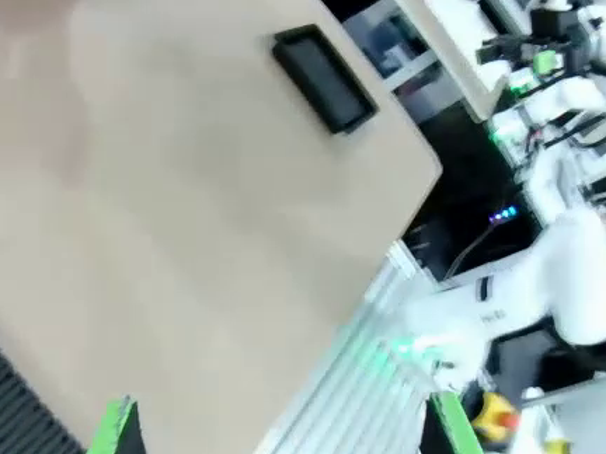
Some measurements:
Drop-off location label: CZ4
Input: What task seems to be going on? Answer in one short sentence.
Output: A gripper seems to be moving over a work table, but the exact task isn't clear.
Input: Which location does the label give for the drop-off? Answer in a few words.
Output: CZ4
Input: Could you work out the distance between the point at x=328, y=185 and the tray at x=324, y=77? Use centimeters.
Output: Approximately 21.4 centimetres
Input: what depth is the tray at x=324, y=77 at
Use centimeters.
Output: Approximately 81.7 centimetres
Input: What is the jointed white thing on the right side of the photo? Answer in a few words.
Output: A robot arm
Input: How far does the camera sit from the point at x=320, y=394? Use centimeters.
Output: Approximately 74.4 centimetres
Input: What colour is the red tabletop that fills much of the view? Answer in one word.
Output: Beige
